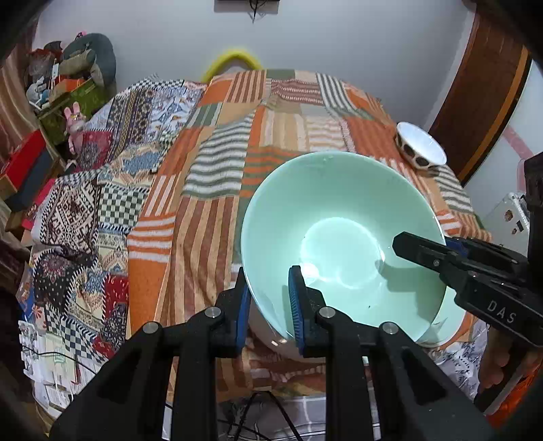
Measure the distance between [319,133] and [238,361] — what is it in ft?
1.350

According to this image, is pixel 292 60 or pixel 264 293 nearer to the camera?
pixel 264 293

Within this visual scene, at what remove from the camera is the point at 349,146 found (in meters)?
0.372

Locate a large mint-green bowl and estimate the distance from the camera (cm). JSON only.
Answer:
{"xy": [339, 237], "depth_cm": 16.3}

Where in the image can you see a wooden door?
[485,91]

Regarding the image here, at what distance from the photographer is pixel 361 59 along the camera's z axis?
46.53 inches

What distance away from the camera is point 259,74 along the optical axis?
25.82 inches

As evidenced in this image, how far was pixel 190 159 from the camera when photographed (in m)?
0.399

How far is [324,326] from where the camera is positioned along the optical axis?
0.070m

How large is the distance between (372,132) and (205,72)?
1.321 m

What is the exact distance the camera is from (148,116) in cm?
61.3

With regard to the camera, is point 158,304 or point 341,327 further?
point 158,304

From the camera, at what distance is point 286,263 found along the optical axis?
141 millimetres

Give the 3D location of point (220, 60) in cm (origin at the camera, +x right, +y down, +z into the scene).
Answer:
(-35.4, -107.5, 108.6)

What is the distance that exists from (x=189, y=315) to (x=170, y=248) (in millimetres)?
117

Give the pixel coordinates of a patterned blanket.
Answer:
[85,210]

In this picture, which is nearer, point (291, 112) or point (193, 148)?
point (193, 148)

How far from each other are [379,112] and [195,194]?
2.401 feet

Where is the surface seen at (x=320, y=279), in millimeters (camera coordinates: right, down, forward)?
(35, 44, 146)

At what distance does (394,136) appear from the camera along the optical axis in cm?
40.9
